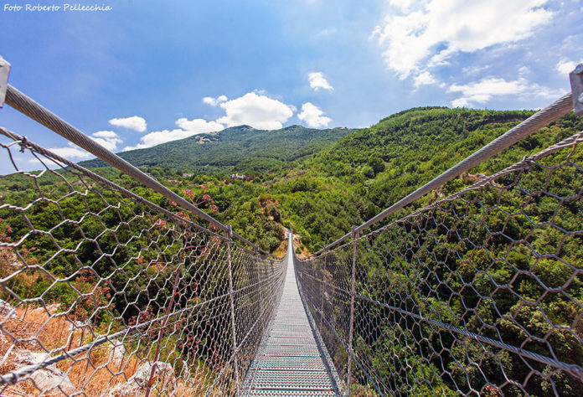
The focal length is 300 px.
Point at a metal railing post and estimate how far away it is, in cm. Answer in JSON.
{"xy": [233, 310], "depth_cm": 223.0}
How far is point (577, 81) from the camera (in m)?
0.944
